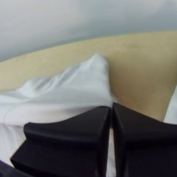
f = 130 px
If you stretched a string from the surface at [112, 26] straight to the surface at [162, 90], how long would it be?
22.0 cm.
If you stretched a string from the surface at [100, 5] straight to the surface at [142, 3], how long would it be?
10.8 cm.
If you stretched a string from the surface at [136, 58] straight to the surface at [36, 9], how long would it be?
26.6 cm.
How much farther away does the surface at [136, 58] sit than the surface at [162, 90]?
3.8 cm.
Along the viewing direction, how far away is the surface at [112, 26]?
31.1 cm.
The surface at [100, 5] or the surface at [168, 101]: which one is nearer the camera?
The surface at [168, 101].
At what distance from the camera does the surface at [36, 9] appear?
24.5 cm.
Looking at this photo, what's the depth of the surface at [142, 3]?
23.7 cm.
